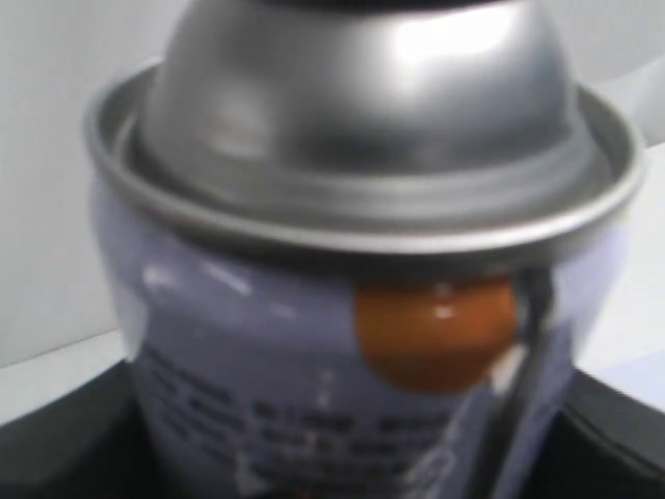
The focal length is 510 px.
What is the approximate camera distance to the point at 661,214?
0.47m

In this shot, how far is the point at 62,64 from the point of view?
348mm

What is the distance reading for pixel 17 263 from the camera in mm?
454

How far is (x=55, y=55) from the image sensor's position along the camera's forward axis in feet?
1.12

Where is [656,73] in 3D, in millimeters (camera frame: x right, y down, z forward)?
(289, -136, 459)

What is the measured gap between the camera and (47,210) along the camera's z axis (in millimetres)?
423

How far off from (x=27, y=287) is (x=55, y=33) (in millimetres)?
248

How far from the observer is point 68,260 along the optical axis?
459 mm

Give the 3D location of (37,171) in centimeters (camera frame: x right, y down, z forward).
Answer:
(-22.5, -4.3, 39.8)

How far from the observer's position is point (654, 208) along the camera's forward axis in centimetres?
47.2

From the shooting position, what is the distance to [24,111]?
36.4 centimetres

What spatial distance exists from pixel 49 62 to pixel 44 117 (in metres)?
0.04

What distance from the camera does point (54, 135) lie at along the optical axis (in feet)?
1.25

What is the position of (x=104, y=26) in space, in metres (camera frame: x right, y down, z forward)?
(-0.148, -0.130, 0.337)
